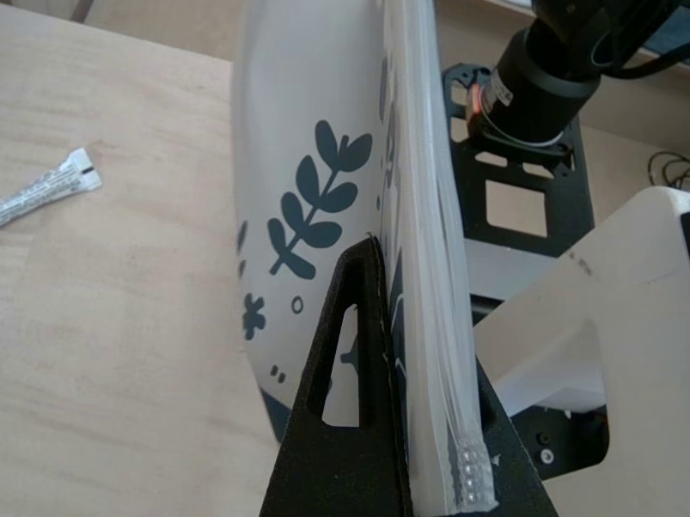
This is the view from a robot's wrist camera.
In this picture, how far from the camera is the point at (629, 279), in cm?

~22.3 centimeters

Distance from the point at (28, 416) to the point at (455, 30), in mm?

~1369 millimeters

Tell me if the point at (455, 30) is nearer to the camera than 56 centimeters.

no

